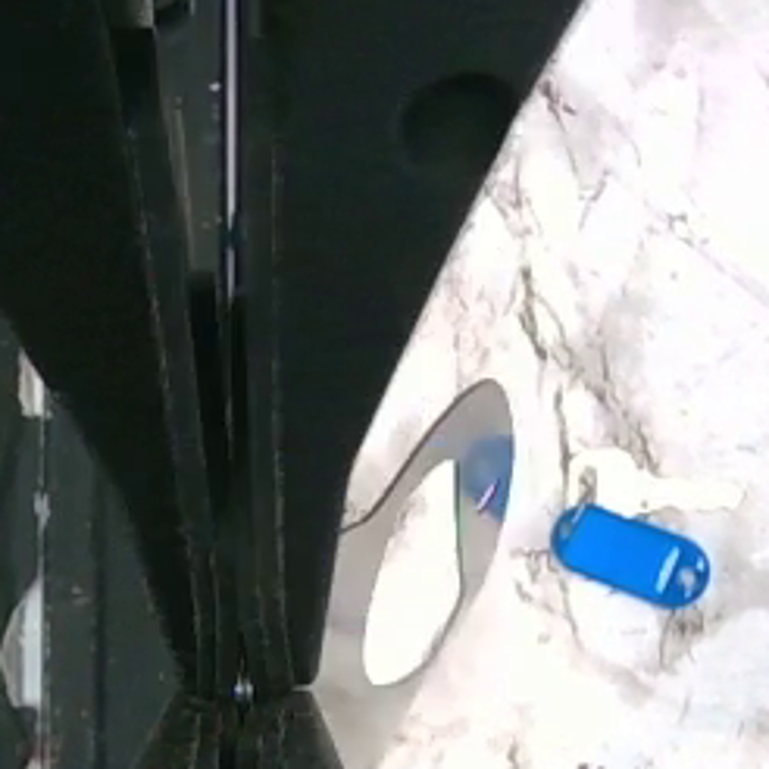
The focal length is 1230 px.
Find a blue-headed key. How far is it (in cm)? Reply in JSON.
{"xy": [633, 557], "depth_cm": 37.4}
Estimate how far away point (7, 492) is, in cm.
41.3
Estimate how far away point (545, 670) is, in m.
0.381
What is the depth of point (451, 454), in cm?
39.0
